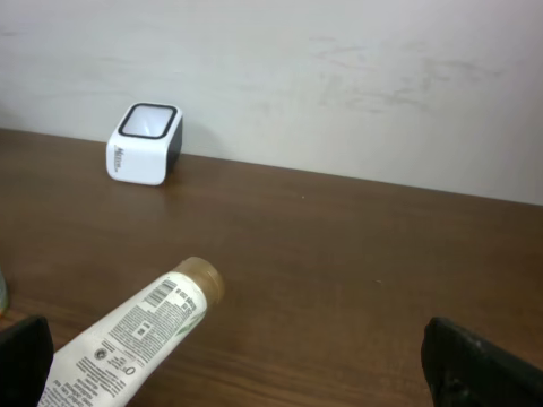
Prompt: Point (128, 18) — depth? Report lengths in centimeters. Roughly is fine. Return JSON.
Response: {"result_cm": 55}

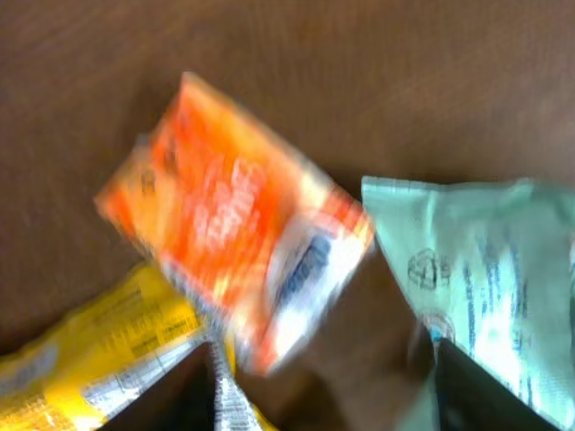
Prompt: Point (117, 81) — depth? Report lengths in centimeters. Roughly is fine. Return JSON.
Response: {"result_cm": 15}

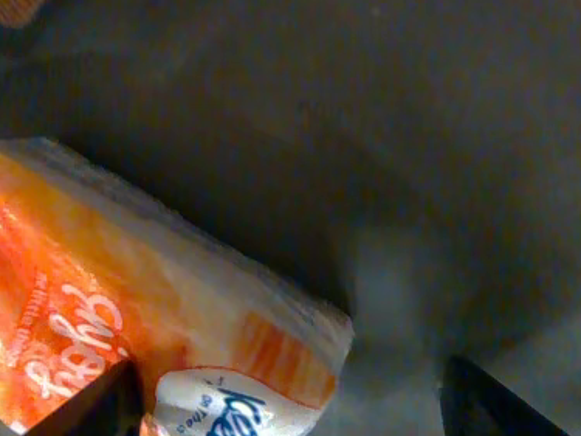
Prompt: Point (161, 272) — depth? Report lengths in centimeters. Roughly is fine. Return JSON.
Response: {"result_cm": 8}

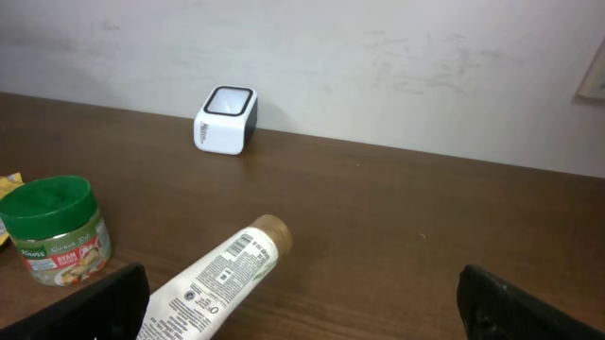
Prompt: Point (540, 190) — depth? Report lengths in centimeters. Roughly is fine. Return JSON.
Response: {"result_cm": 51}

